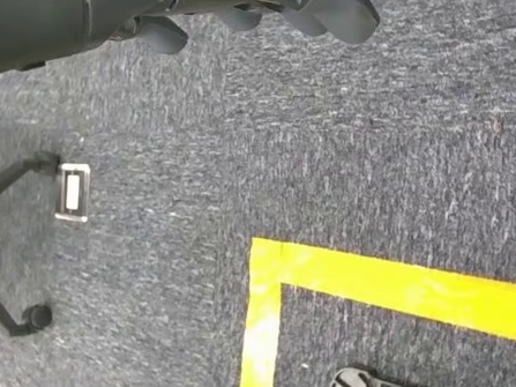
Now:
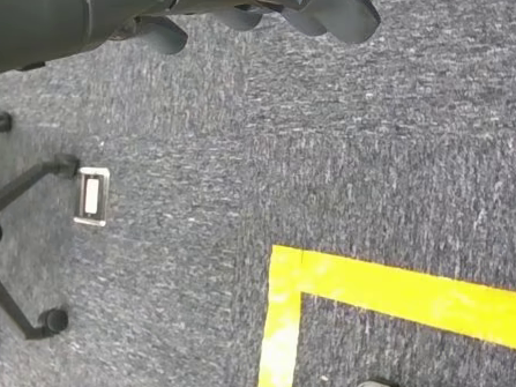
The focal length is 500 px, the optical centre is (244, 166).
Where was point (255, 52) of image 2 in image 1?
[232, 48]
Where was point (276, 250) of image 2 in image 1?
[256, 242]
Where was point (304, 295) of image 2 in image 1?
[284, 285]
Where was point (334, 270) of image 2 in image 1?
[312, 261]
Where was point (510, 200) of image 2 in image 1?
[479, 190]
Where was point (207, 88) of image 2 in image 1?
[185, 83]
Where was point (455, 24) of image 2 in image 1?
[426, 20]
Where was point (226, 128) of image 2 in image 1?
[205, 123]
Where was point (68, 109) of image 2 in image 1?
[47, 105]
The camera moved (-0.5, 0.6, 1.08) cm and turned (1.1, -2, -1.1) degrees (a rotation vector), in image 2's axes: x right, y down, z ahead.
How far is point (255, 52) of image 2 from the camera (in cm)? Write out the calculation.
In image 1: (232, 48)
Lens distortion: small
With the camera's turn undone = (232, 48) rotated by (-1.1, 2, 1.1) degrees = (252, 58)
Parallax in y = 58 - 52 = 6 px, too small to triangulate
Depth ≈ 74.0 cm
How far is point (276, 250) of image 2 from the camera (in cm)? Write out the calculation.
In image 1: (256, 242)
Lens distortion: small
With the camera's turn undone = (256, 242) rotated by (-1.1, 2, 1.1) degrees = (272, 252)
Parallax in x = 272 - 276 = -4 px, too small to triangulate
Depth ≈ 69.0 cm
